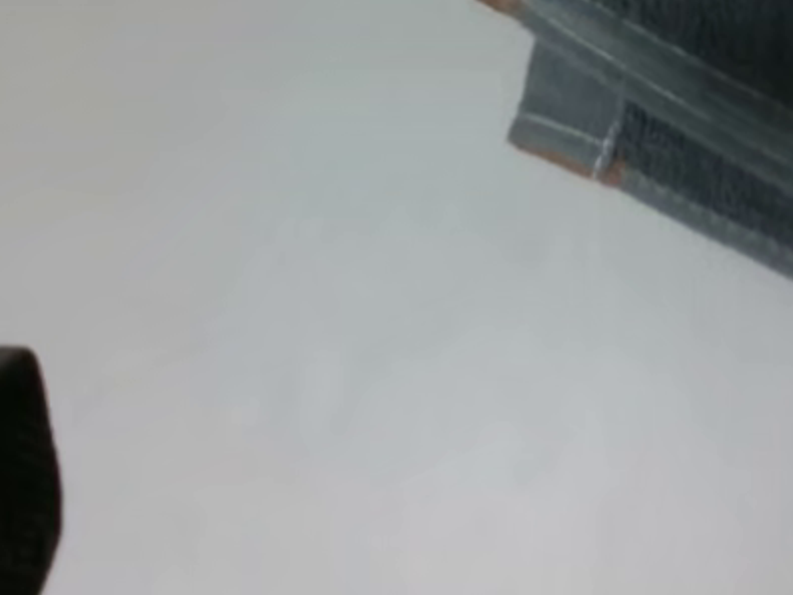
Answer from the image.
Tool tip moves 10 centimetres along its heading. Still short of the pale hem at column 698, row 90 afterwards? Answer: No.
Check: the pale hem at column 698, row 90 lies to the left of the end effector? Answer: No.
